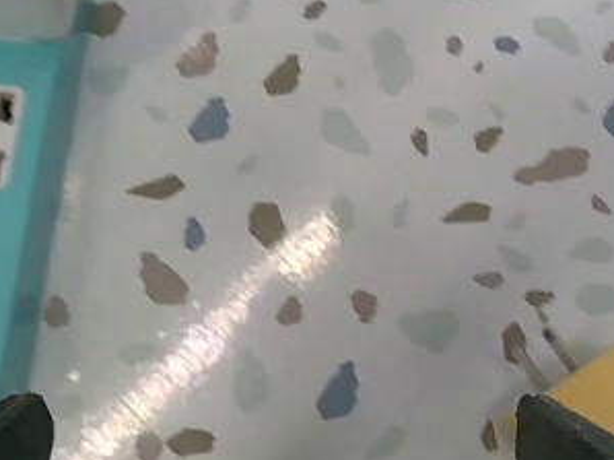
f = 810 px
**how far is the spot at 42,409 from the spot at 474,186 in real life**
7.1 inches.

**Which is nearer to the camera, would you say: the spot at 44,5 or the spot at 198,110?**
The spot at 44,5.

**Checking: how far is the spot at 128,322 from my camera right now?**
9.9 inches.

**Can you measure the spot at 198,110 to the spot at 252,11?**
1.8 inches.

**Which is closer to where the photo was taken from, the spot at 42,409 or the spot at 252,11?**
The spot at 42,409.

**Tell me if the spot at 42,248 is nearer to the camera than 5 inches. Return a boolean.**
False

